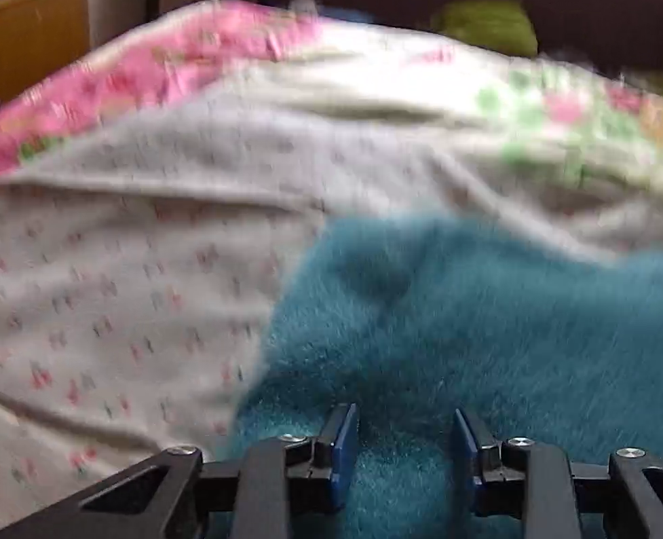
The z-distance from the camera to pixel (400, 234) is 233mm.
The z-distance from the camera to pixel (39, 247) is 327mm.
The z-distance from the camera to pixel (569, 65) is 1541mm.
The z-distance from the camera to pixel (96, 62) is 730mm.
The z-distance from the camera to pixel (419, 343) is 181mm.
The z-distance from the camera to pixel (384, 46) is 884mm.
